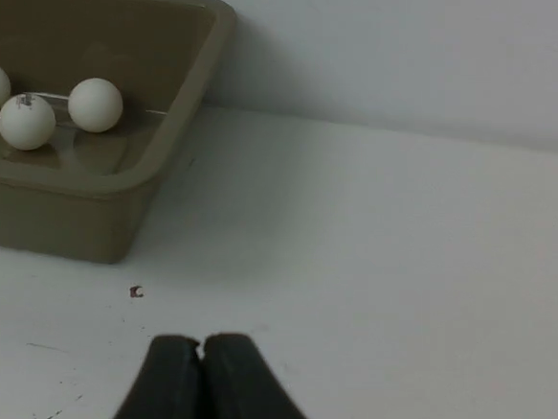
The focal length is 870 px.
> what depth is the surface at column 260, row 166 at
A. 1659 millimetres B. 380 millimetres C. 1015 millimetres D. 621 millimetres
D
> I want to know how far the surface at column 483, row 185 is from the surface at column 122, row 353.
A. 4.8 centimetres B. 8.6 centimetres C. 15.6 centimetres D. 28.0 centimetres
D
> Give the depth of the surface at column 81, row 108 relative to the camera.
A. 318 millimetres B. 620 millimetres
B
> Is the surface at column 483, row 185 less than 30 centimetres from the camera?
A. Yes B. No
B
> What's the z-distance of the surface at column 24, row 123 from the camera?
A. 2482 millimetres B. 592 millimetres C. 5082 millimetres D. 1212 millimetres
B
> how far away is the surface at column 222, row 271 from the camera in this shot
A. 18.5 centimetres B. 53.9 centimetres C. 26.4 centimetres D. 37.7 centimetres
B
